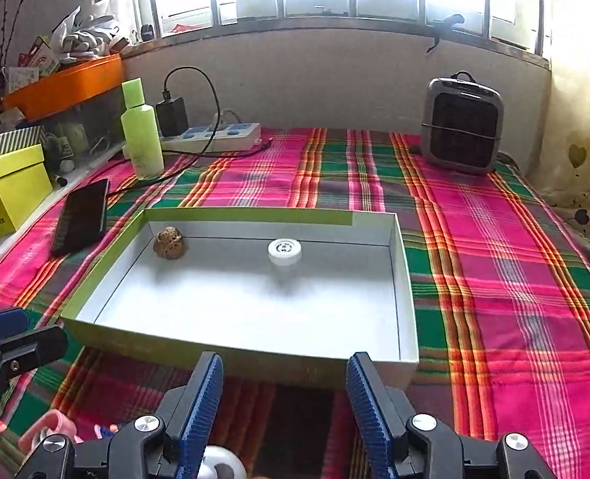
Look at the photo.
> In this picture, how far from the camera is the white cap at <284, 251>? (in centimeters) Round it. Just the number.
26
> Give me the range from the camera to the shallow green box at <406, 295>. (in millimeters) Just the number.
205
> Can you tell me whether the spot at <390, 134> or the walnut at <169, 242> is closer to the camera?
walnut at <169, 242>
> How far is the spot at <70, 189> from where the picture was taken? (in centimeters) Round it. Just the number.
48
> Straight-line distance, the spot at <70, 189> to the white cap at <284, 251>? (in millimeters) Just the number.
462
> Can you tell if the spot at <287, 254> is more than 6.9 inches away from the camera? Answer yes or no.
Yes
